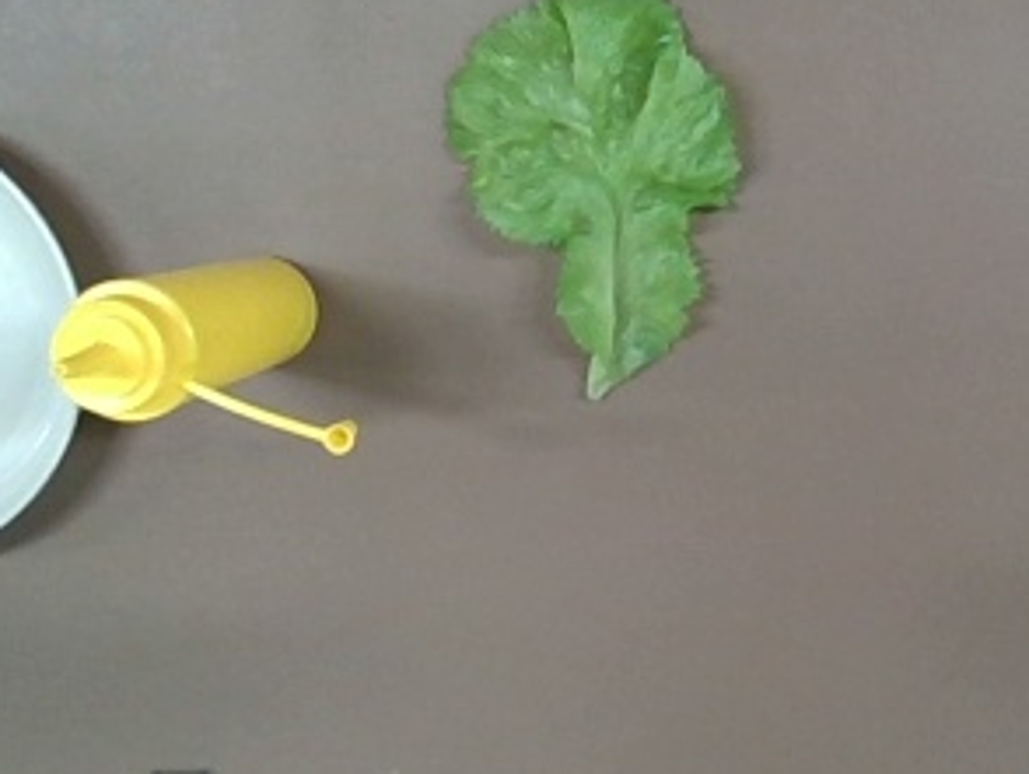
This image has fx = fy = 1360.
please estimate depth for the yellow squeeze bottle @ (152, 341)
Close to 17.3 inches.

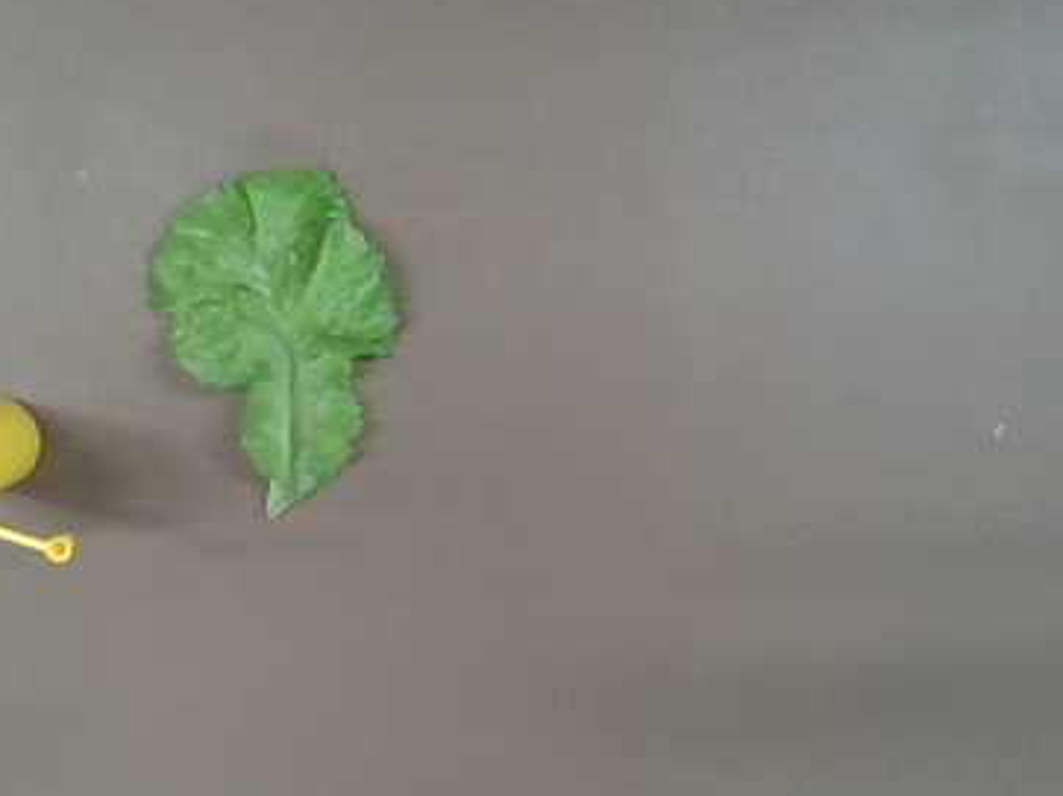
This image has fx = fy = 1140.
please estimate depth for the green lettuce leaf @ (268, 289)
Close to 22.1 inches.

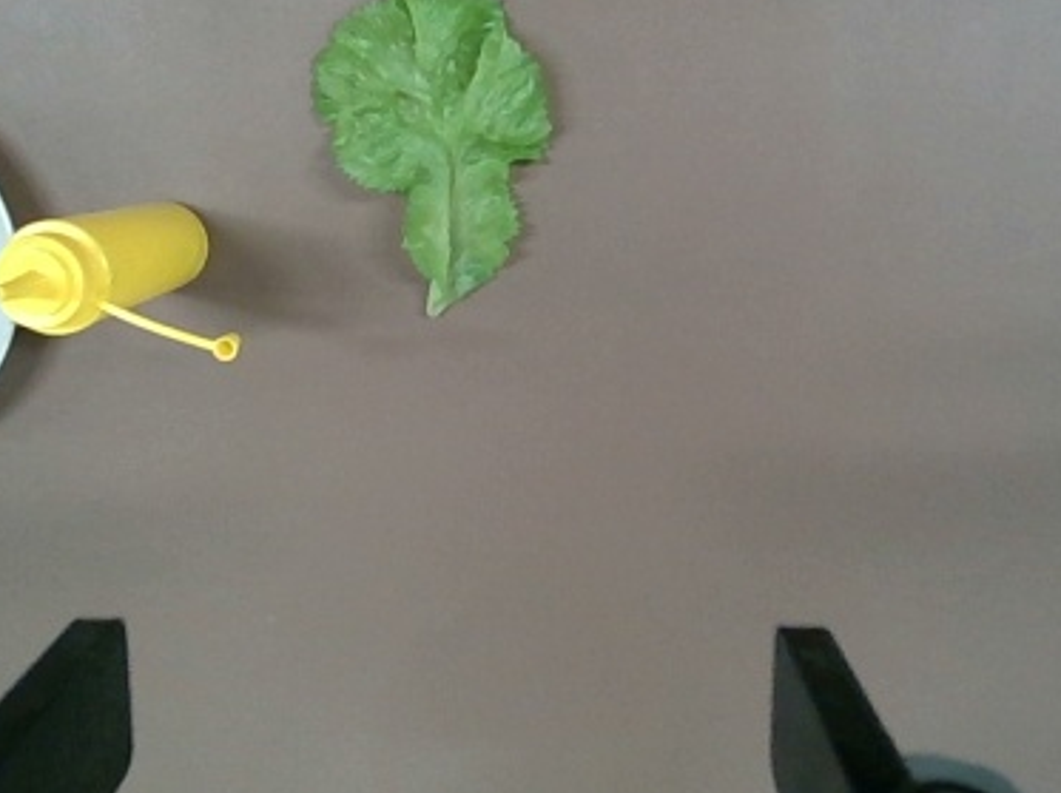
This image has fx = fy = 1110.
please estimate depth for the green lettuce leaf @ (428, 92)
Close to 22.2 inches.

